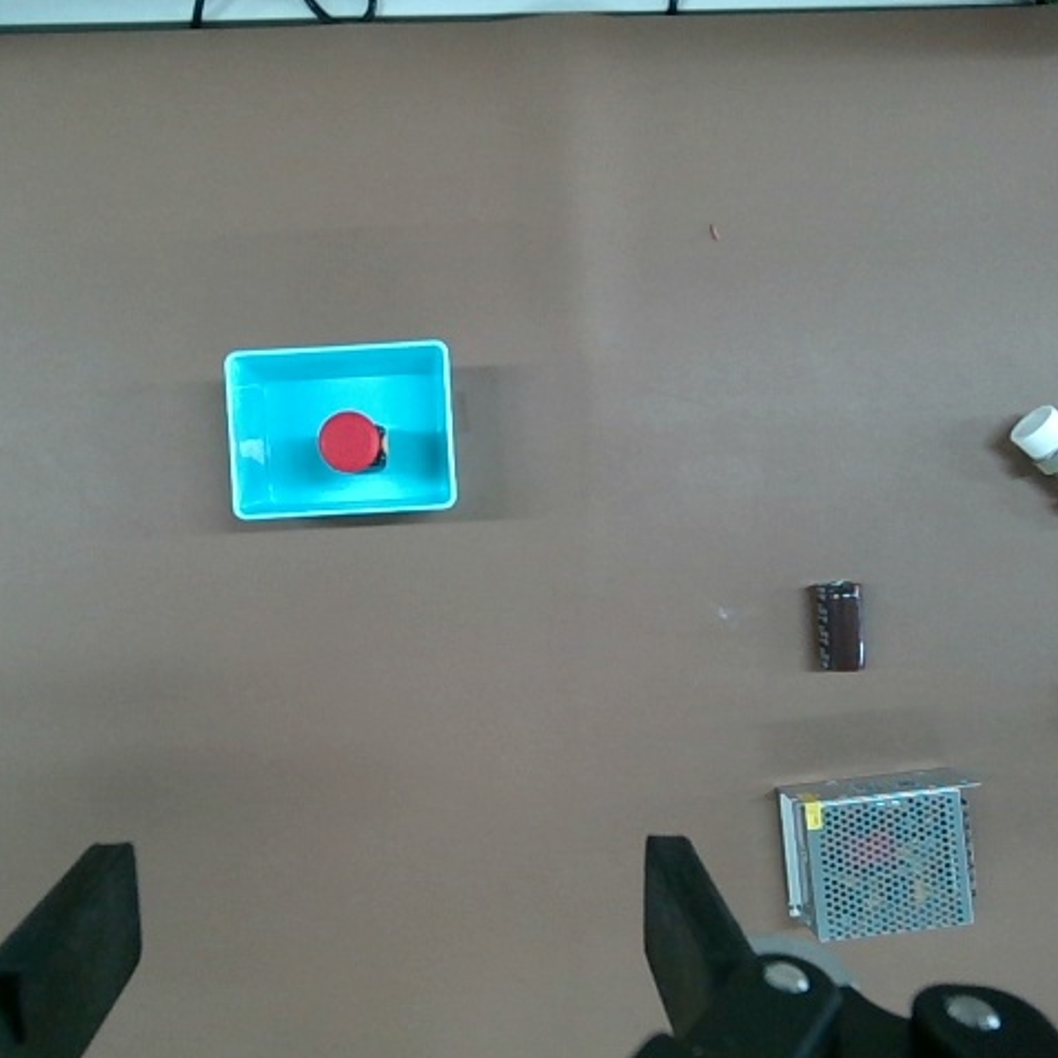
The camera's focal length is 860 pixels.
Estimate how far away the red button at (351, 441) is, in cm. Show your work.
Physical span ≈ 3.9 cm
Opposite edges: (322, 456), (378, 428)
Span in pixels = √((378 − 322)² + (456 − 428)²) = 63 px
Depth = focal length × physical span / span in pixels = 860 × 3.9 / 63 = 53.2 cm
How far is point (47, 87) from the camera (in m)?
0.62
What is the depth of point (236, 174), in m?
0.62
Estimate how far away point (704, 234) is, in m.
0.62
